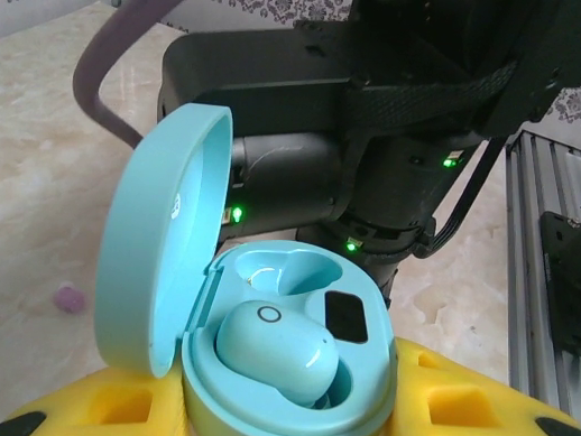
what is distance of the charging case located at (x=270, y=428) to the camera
About 6.5 cm.
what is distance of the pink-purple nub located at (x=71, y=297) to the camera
About 32.2 cm.
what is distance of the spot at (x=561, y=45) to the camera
About 12.5 cm.
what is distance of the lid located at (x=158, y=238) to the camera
About 5.6 cm.
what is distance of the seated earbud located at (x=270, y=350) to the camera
About 7.1 cm.
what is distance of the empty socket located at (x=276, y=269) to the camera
About 10.8 cm.
